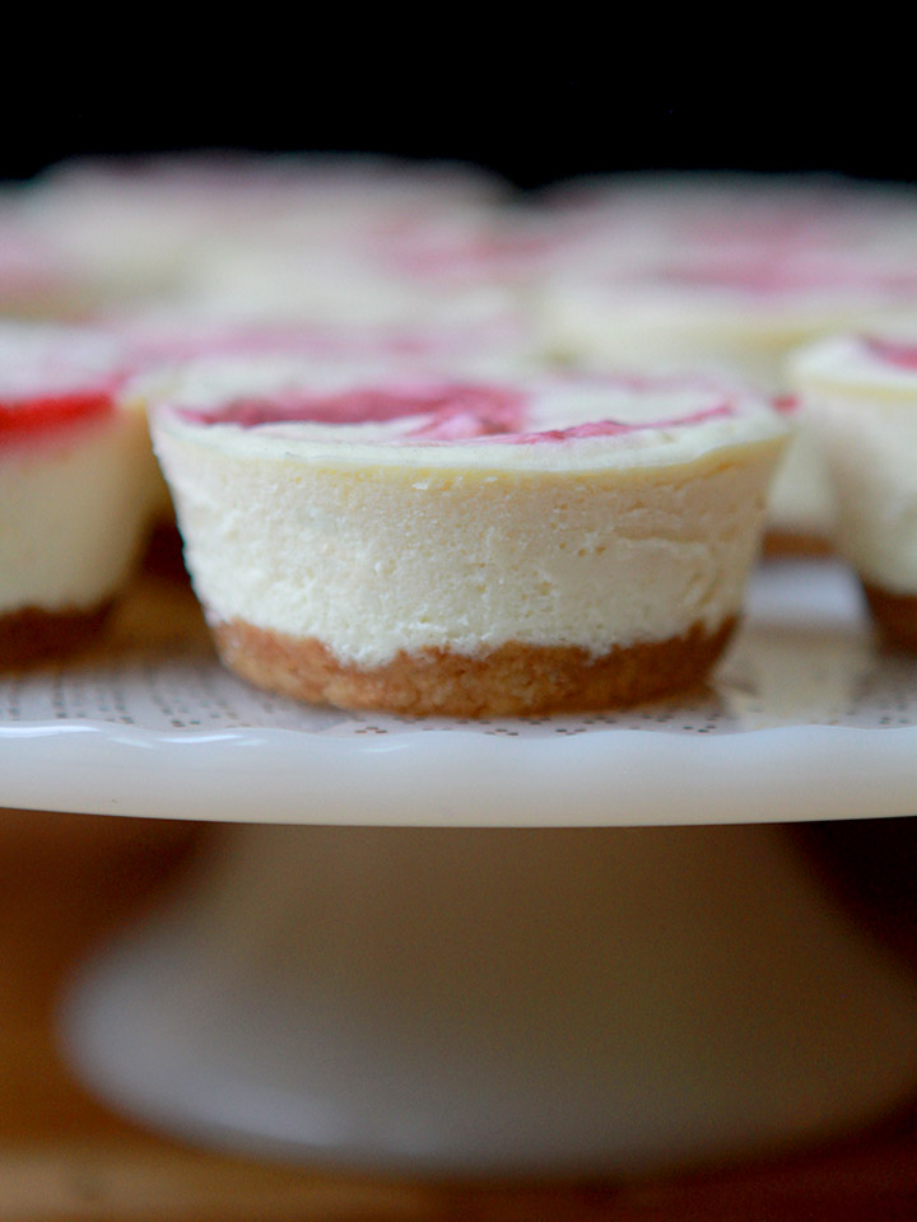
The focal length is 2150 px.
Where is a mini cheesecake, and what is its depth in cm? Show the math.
Location: (466, 533)
Endpoints: (181, 518), (757, 549)
Size in the image = √((757 − 181)² + (549 − 518)²) = 577 px
Real size ≈ 6.4 cm
Depth = focal length × real size / size in the image = 2150 × 6.4 / 577 = 23.8 cm
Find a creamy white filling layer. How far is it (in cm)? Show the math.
Location: (465, 544)
Endpoints: (185, 533), (755, 549)
Size in the image = √((755 − 185)² + (549 − 533)²) = 570 px
Real size ≈ 6.3 cm
Depth = focal length × real size / size in the image = 2150 × 6.3 / 570 = 23.8 cm
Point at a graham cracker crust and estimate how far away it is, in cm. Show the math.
Location: (471, 675)
Endpoints: (223, 660), (704, 675)
Size in the image = √((704 − 223)² + (675 − 660)²) = 481 px
Real size ≈ 5.4 cm
Depth = focal length × real size / size in the image = 2150 × 5.4 / 481 = 24.1 cm
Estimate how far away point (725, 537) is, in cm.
24.5
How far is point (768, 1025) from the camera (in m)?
0.26
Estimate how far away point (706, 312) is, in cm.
32.4
